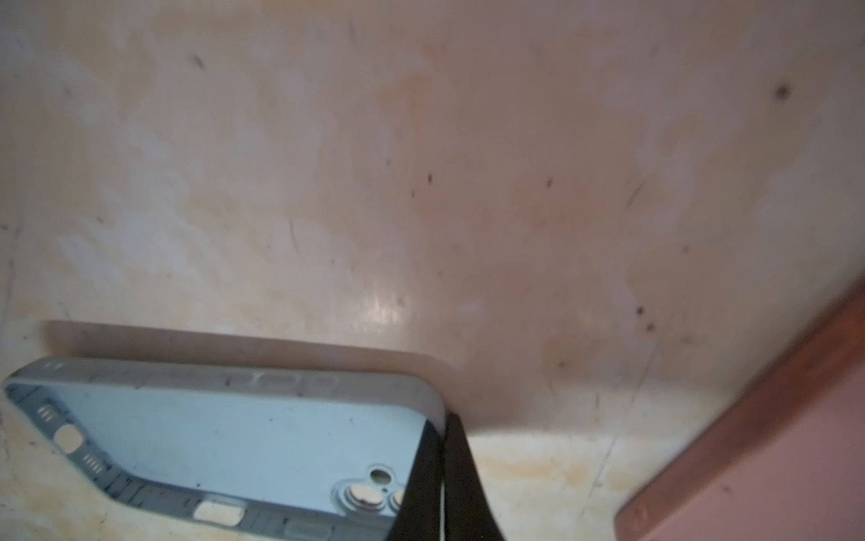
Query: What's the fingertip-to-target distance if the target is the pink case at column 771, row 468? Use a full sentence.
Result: The gap between the jaw tips and the pink case at column 771, row 468 is about 9.3 centimetres.
